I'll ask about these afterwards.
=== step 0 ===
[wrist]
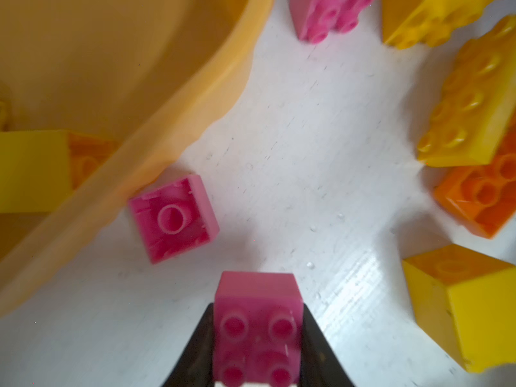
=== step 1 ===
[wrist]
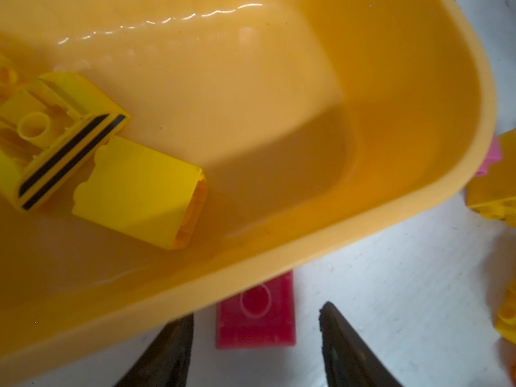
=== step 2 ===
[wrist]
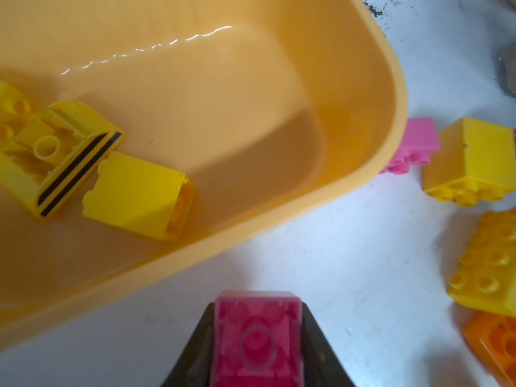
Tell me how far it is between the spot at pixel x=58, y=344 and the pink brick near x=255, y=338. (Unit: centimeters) 11.7 cm
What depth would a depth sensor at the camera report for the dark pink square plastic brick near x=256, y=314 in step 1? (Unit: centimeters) 9.1 cm
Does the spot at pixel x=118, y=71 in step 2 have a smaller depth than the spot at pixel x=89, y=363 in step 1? No
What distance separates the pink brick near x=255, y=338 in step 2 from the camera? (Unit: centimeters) 7.6 cm
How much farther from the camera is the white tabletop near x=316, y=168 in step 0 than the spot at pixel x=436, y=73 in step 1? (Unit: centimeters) 3.9 cm
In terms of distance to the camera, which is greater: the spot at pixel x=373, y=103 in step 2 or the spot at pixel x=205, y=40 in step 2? The spot at pixel x=205, y=40 in step 2
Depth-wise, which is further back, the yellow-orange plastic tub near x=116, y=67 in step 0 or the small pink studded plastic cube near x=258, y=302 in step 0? The yellow-orange plastic tub
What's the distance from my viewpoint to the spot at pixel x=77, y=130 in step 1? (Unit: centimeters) 9.6 cm
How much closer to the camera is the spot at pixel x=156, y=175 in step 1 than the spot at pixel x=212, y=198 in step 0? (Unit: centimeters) 3.9 cm
